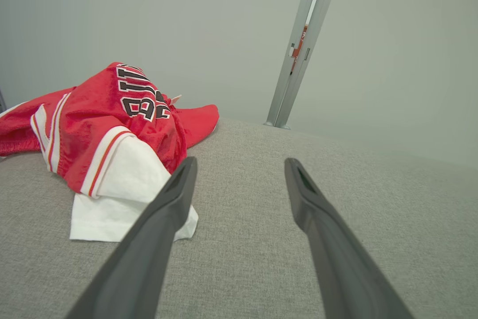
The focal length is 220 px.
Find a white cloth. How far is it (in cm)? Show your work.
Position in the image: (106, 214)
Edge pixels: (80, 239), (152, 149)
Apparent size = √((152 − 80)² + (239 − 149)²) = 115 px
Physical size ≈ 10.4 cm
Distance = focal length × physical size ÷ apparent size = 220 × 10.4 ÷ 115 = 19.9 cm
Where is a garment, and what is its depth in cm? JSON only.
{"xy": [73, 125], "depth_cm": 22.0}
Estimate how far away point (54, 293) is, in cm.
15.9
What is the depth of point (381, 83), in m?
0.683
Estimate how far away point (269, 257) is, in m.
0.211
